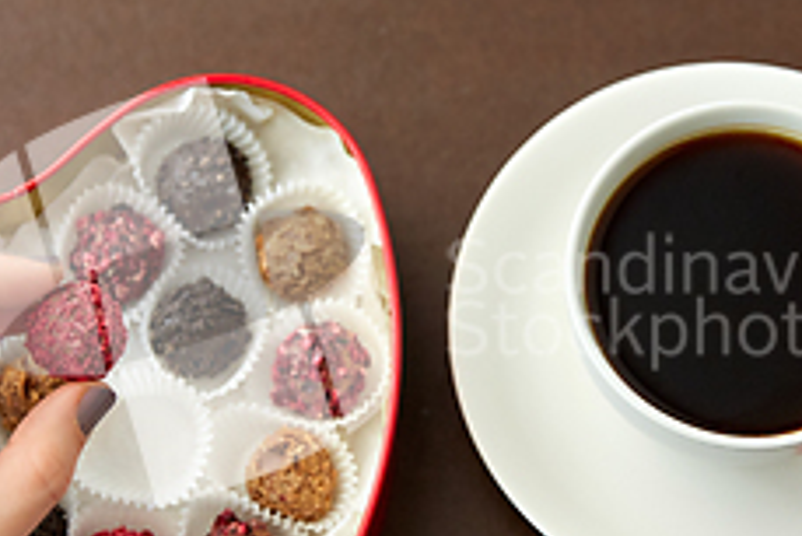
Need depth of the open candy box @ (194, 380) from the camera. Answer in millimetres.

401

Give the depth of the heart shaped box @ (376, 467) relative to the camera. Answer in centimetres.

39.2

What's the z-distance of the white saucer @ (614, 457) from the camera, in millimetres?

394

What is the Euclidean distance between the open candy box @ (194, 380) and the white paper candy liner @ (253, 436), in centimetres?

2.2

